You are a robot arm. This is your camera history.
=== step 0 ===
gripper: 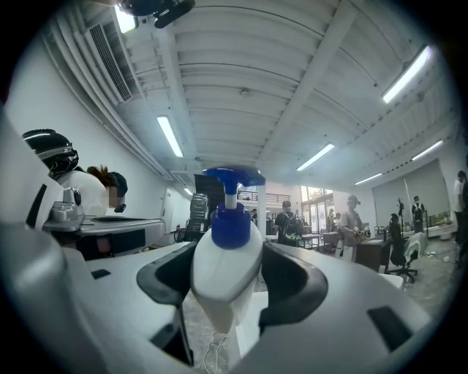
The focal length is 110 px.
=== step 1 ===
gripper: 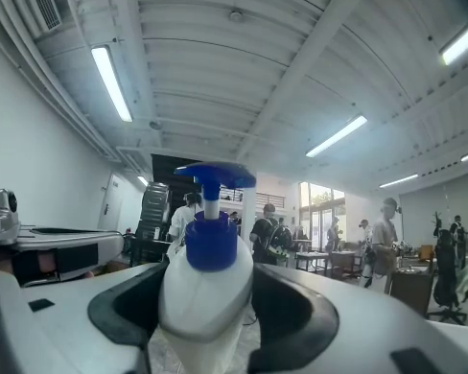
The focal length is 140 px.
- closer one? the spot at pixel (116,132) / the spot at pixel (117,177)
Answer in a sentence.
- Of the spot at pixel (116,132) and the spot at pixel (117,177), the lower depth value goes to the spot at pixel (116,132).
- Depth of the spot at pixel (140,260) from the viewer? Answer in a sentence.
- The image puts the spot at pixel (140,260) at a depth of 2.06 m.
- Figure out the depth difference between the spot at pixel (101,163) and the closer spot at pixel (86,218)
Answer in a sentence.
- Relative to the camera, the spot at pixel (101,163) is deeper than the spot at pixel (86,218) by 0.39 m.
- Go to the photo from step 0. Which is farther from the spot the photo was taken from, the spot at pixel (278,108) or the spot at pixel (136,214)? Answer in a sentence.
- Between the spot at pixel (278,108) and the spot at pixel (136,214), the greater distance from the camera belongs to the spot at pixel (136,214).
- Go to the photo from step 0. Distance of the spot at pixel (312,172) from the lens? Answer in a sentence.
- The range from the camera to the spot at pixel (312,172) is 3.15 m.
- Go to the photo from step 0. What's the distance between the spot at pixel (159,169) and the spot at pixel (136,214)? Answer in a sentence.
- The real-world distance between the spot at pixel (159,169) and the spot at pixel (136,214) is approximately 1.45 m.
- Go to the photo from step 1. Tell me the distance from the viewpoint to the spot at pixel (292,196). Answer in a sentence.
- Seen from the camera, the spot at pixel (292,196) lies at a depth of 5.59 m.
